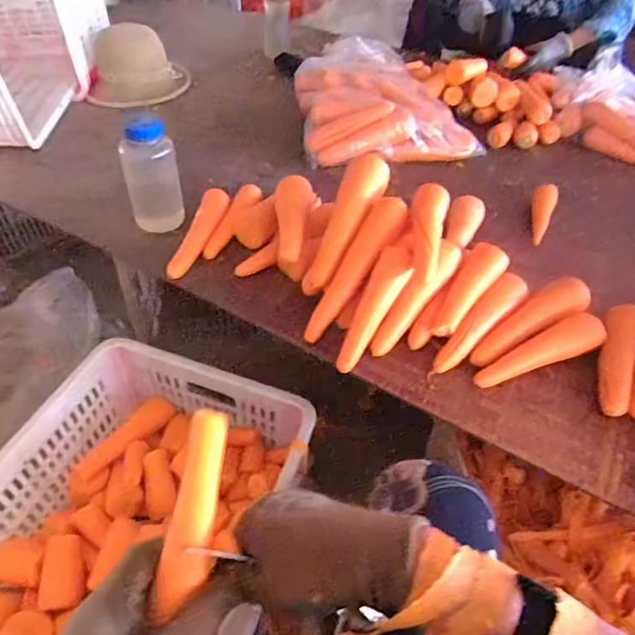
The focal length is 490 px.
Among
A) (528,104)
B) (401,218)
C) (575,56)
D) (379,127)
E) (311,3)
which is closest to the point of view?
(401,218)

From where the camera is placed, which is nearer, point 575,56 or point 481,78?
point 481,78

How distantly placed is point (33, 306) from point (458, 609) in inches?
39.55

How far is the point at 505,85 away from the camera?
1136mm

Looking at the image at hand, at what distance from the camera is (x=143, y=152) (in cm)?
72.2

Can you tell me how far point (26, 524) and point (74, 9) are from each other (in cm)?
108.9

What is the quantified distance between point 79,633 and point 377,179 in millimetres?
627

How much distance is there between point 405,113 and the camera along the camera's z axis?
3.117 feet

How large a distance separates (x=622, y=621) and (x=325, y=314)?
1.580 ft

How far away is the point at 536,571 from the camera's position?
0.57 metres

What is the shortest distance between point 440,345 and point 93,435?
21.61 inches

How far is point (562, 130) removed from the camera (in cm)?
110.9

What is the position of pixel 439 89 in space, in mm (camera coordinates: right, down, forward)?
(277, -517, 1160)

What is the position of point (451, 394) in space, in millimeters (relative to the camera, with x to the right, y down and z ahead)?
(167, 96, 619)

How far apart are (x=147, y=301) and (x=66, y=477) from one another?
41.8 cm

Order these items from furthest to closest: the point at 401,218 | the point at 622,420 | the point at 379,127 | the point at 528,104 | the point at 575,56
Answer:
the point at 575,56, the point at 528,104, the point at 379,127, the point at 401,218, the point at 622,420

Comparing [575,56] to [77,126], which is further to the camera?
[575,56]

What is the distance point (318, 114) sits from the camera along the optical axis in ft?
3.29

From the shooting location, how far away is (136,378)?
800mm

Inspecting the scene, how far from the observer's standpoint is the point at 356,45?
3.842 feet

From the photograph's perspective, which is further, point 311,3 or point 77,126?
point 311,3

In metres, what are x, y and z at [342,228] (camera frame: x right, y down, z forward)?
(0.034, -0.122, 0.685)

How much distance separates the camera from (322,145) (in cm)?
97.8
